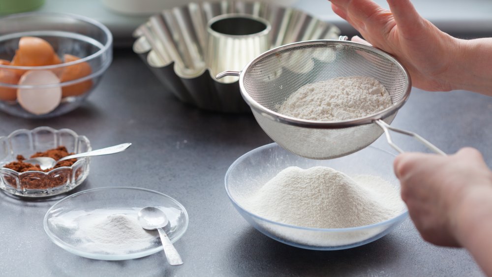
<question>does the spoon in spice dish seen at <97, 152> sit further than 40 centimetres away from the lens
Return a boolean.</question>
<answer>True</answer>
<question>Need the closer of the glass bowl of flour seen at <318, 196> and the brown egg seen at <34, 53> to the camera.</question>
<answer>glass bowl of flour</answer>
<question>What depth does the camera see the small glass plate at? Use cm. Just the number.</question>
<answer>87.5</answer>
<question>The point at <237, 24> is it farther from camera than the point at <308, 56>? Return a boolean.</question>
<answer>True</answer>
<question>How much distance separates the camera from the point at <106, 178>? Use cm. Just the number.</question>
<answer>93.4</answer>
<question>Are the camera and the fine mesh strainer separated by more than 50 centimetres? Return a boolean.</question>
<answer>True</answer>
<question>Please report the distance between the lens and the point at <214, 46>. Use cm. Just the number.</question>
<answer>106.9</answer>
